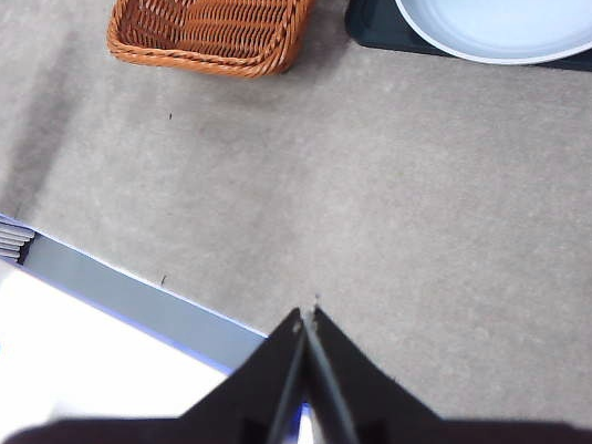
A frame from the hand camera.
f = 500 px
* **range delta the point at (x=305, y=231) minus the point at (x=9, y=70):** -224 millimeters
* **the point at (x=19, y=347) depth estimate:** 508 millimeters
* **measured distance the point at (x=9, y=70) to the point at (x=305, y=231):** 460 millimeters
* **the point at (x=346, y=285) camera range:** 364 millimeters
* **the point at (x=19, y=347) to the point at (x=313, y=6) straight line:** 434 millimeters
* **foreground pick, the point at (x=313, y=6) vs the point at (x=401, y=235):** The point at (x=401, y=235)
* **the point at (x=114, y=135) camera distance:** 506 millimeters
